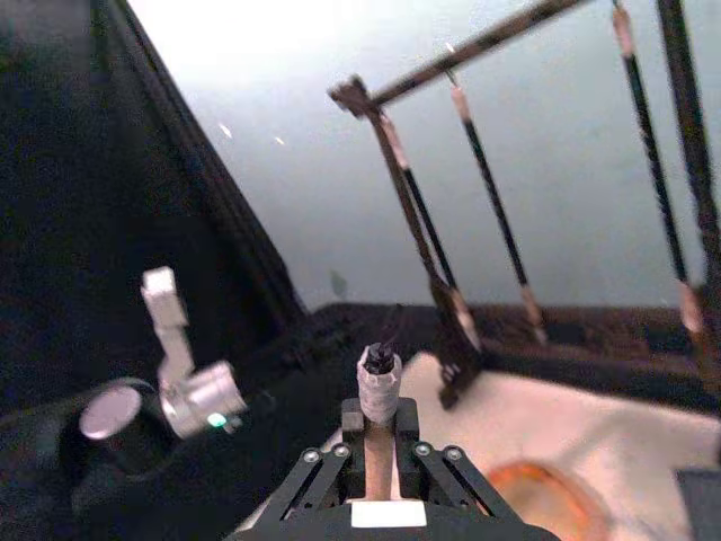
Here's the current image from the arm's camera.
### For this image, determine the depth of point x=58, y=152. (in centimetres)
85.8 cm from the camera.

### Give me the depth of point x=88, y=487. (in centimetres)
I'd say 74.4 cm.

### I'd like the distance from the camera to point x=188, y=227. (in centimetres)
It's about 101.1 cm away.

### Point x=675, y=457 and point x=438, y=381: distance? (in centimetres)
I'd say 26.8 cm.

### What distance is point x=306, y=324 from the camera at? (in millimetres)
1011 mm or so.

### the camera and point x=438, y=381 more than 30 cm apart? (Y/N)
Y

